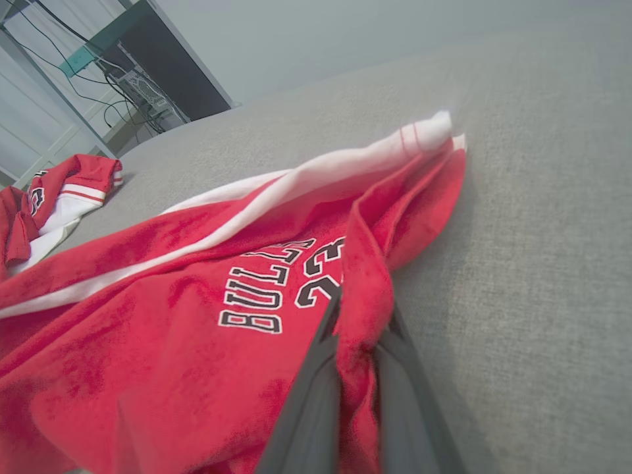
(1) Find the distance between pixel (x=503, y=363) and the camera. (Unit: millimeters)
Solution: I'd estimate 88 millimeters.
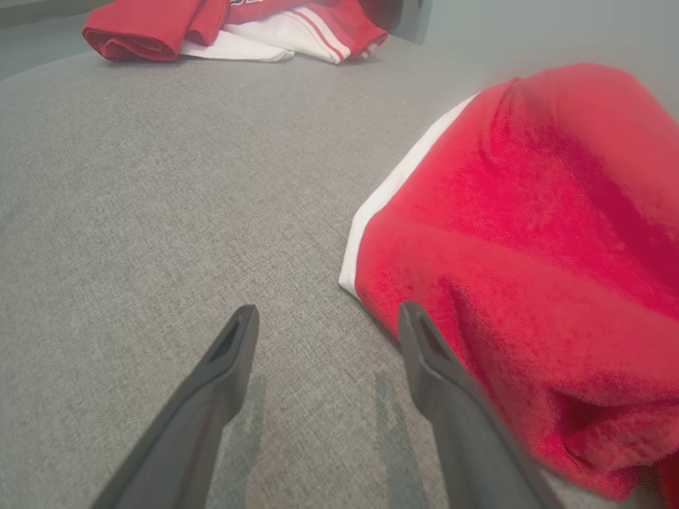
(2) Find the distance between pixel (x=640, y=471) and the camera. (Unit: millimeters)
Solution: I'd estimate 103 millimeters.
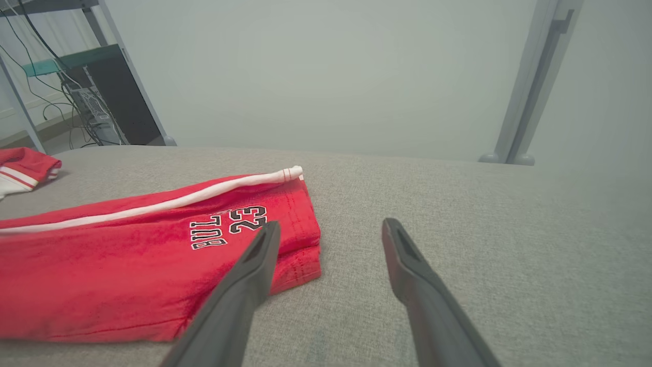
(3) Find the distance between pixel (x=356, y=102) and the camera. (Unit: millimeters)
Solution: I'd estimate 599 millimeters.
